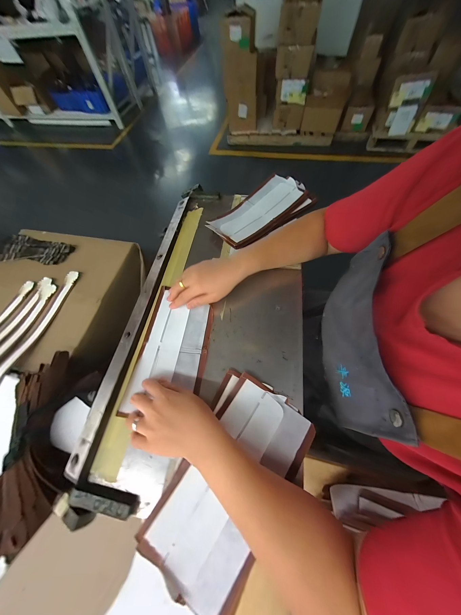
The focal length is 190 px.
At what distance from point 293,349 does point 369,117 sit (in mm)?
2701

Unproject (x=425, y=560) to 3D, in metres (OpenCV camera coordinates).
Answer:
(0.140, 0.181, 0.139)

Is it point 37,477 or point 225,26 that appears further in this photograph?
point 225,26

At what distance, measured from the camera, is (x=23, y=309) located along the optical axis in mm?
556

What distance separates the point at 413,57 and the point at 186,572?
9.361 feet

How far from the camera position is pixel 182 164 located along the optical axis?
2339 millimetres

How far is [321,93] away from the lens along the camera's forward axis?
1763 mm

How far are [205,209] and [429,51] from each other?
236.0 centimetres

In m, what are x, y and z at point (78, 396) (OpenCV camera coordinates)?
(-0.332, 0.194, 0.424)

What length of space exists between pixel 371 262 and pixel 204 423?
0.283 m

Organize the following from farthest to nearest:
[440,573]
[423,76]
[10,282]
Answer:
[423,76], [10,282], [440,573]

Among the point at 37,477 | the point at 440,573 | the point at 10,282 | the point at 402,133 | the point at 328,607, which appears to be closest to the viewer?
the point at 440,573

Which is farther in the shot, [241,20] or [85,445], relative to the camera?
[241,20]

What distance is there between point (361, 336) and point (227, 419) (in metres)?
0.204

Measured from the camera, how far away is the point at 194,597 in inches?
8.22

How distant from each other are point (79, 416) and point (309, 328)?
0.547 metres

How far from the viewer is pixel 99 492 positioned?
9.82 inches

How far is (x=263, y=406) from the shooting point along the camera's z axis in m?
0.284

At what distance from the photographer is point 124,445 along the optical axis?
0.281m

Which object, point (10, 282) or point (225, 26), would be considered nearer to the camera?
point (10, 282)

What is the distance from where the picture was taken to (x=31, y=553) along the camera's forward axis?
31.8 centimetres

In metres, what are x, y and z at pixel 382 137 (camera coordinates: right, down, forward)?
(1.396, -1.564, 1.788)

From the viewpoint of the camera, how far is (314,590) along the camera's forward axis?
0.169 meters
